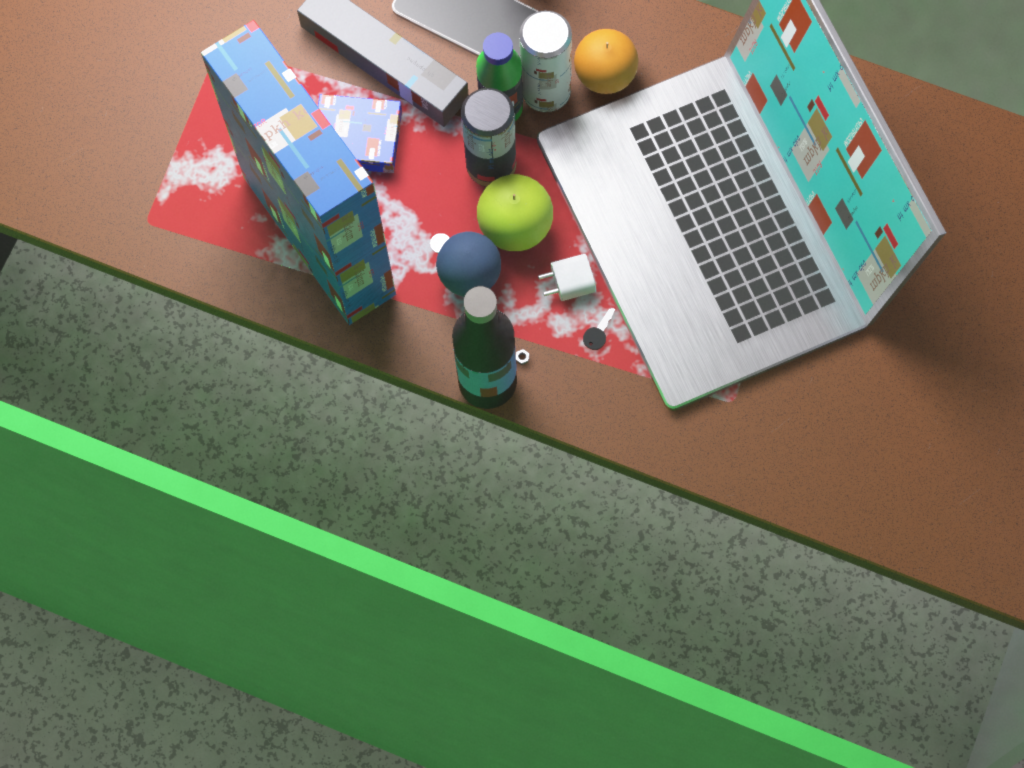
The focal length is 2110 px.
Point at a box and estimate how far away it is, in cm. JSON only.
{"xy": [385, 56], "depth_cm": 223.0}
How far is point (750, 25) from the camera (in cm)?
217.8
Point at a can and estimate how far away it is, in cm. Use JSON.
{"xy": [546, 60], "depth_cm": 213.1}
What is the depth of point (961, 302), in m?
2.174
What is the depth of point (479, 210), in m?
2.160
